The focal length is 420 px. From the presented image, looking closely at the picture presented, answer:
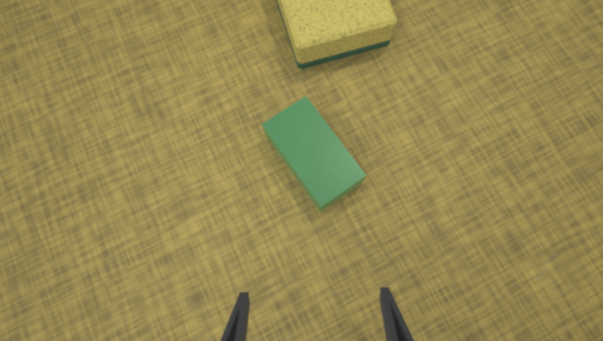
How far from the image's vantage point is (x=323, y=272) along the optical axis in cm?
22.7

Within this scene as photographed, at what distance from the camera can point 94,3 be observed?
0.895 feet

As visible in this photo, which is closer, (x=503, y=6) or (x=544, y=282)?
(x=544, y=282)

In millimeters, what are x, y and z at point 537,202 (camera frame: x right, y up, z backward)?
(135, -18, -233)

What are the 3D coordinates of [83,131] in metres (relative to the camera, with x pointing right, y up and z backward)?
(-0.128, 0.023, -0.251)

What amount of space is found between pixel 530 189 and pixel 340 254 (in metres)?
0.116

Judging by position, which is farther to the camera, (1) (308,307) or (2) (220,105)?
(2) (220,105)

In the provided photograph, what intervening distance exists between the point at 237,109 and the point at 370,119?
0.080 metres

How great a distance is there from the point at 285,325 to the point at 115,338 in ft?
0.289

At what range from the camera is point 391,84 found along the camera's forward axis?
0.833 feet

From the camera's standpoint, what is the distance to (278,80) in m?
0.256

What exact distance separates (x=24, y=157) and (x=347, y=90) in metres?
0.192

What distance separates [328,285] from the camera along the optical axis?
225 millimetres

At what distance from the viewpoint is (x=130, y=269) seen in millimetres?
230

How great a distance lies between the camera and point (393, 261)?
0.746 ft

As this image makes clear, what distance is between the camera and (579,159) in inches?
9.41
